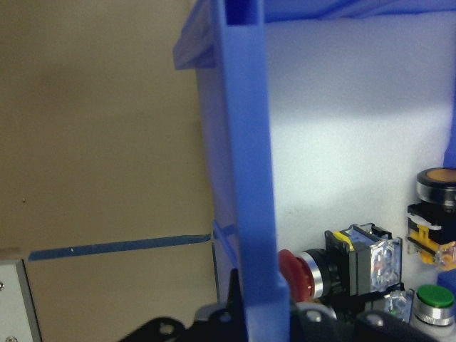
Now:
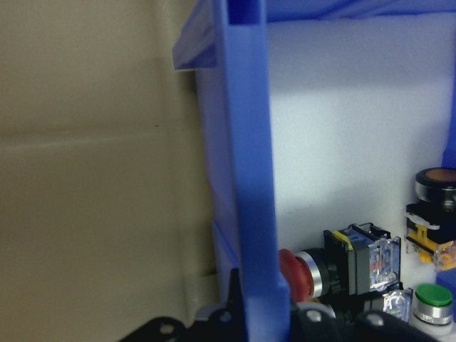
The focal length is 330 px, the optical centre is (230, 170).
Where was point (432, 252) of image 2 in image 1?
moved
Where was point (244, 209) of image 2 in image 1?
moved
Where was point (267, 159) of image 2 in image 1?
moved
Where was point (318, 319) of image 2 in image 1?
on the gripper
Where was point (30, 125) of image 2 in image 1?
out of view
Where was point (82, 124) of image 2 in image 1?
out of view
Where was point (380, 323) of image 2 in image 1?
on the gripper
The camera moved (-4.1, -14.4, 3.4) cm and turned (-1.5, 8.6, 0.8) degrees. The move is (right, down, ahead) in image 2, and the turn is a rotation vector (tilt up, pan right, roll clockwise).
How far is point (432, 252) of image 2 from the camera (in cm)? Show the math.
In image 1: it moved, so can't triangulate
Depth by eye ≈ 24.3 cm
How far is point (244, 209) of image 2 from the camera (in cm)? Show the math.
In image 1: it moved, so can't triangulate
Depth by eye ≈ 9.8 cm
